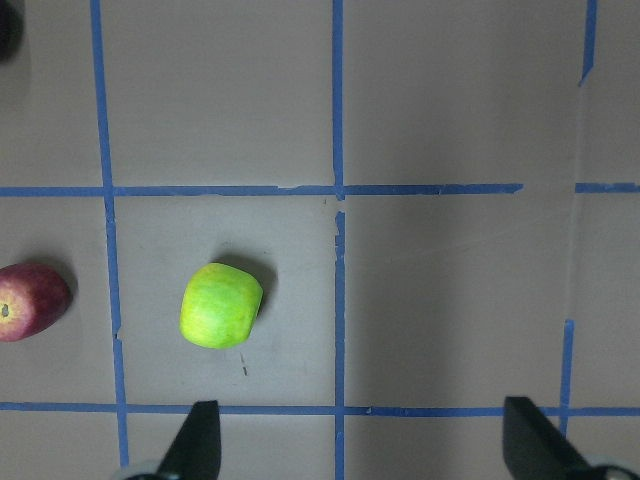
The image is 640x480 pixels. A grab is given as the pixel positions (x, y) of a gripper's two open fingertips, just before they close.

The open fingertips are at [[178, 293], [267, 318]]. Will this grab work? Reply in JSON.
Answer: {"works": true}

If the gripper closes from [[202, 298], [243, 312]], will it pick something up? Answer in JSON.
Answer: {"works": false, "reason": "too_narrow"}

